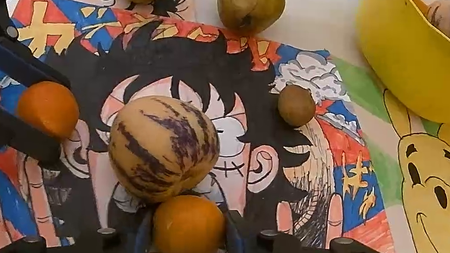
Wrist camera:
(1) If you crop this photo from the top edge downward, is the striped melon at (165, 143) the last of the two to be cut away, compared with the yellow fruit at (188, 223)?
Solution: no
(2) If arms enter from the left and right edges of the photo and the nearer arm always does the grasp, should the right arm take the yellow bowl at (417, 61)?
Solution: yes
